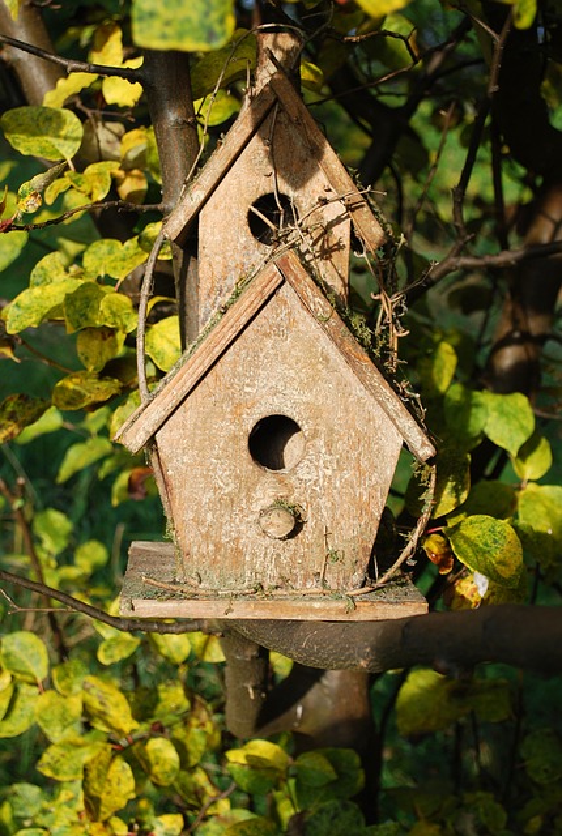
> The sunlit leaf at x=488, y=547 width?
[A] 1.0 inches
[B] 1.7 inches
B
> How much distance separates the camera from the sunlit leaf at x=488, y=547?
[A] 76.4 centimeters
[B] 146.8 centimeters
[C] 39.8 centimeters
A
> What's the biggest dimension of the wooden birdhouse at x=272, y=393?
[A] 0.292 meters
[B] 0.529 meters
A
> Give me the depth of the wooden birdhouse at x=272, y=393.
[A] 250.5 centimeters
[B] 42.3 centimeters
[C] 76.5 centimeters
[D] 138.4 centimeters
C
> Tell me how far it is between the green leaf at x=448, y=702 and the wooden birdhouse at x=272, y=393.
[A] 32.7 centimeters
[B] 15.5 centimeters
A
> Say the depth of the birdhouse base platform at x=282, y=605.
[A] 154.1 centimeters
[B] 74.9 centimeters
B
